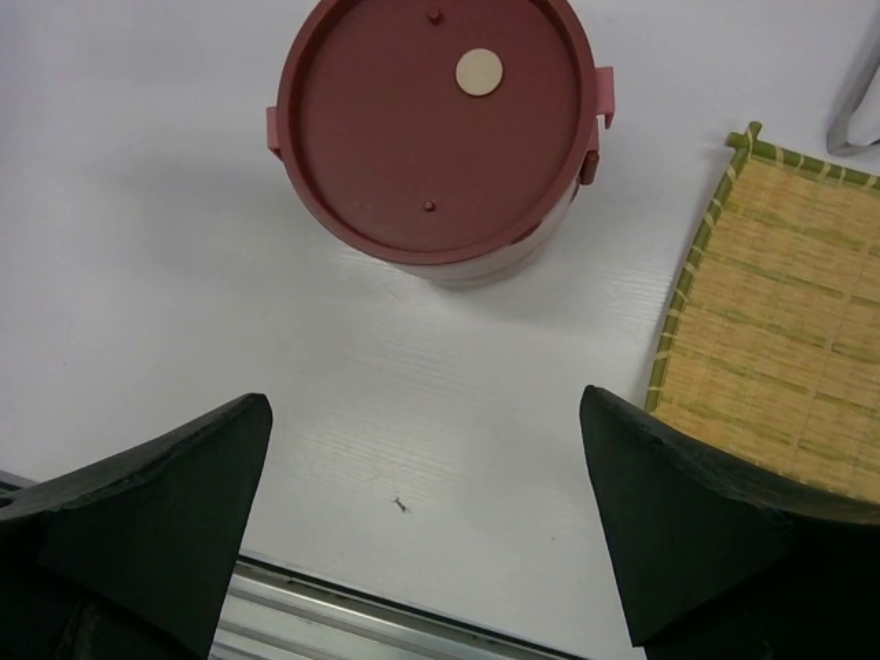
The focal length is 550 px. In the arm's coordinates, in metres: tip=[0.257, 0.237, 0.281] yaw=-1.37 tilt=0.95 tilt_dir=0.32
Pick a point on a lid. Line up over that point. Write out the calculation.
Lid: pixel (435, 120)
Where the gripper would land: (497, 383)
Offset right in the image: about -0.013 m
Offset up in the image: about 0.124 m
Image right, in the arm's axes = (cos(yaw), sin(yaw)) = (cos(-1.37), sin(-1.37)) = (0.199, -0.980)
Image up, in the arm's axes = (-sin(yaw), cos(yaw)) = (0.980, 0.199)
Move = offset right * image right + offset up * image up = -0.013 * (0.199, -0.980) + 0.124 * (0.980, 0.199) = (0.119, 0.037) m
Goal = tip + move = (0.257, 0.237) + (0.119, 0.037) = (0.376, 0.274) m
Distance to move = sqrt(0.119^2 + 0.037^2) = 0.125 m
Lined up already (within 0.02 m)? 0.125 >= 0.02, so no
